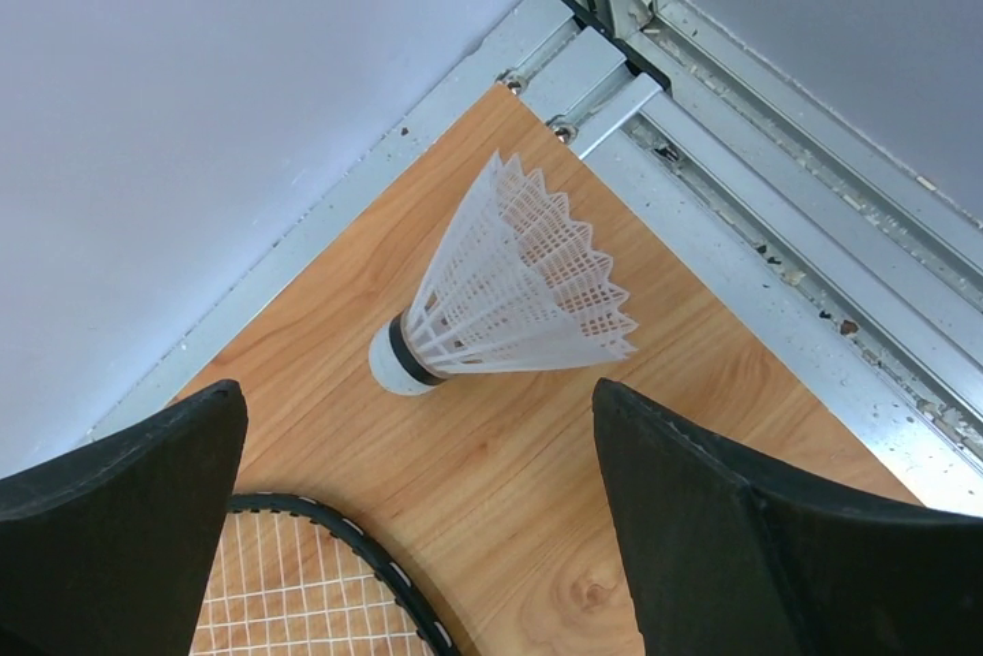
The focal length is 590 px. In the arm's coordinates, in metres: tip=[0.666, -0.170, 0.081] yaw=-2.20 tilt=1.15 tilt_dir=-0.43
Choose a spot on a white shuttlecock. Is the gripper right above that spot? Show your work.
White shuttlecock: at (512, 310)
Going straight down, the gripper lands at: (470, 410)
Error right in the image ≈ 0.026 m
Error up in the image ≈ 0.024 m
Image right, in the arm's axes = (cos(yaw), sin(yaw)) = (cos(-2.20), sin(-2.20)) = (-0.589, -0.808)
Image up, in the arm's axes = (-sin(yaw), cos(yaw)) = (0.808, -0.589)
Move = error right × image right + error up × image up = 0.026 × (-0.589, -0.808) + 0.024 × (0.808, -0.589) = (0.004, -0.035) m
New position = tip + move = (0.666, -0.170) + (0.004, -0.035) = (0.670, -0.205) m
Distance to move = √(0.004² + (-0.035)²) = 0.035 m
Lined up (within 0.02 m)? 0.035 ≥ 0.02, so no
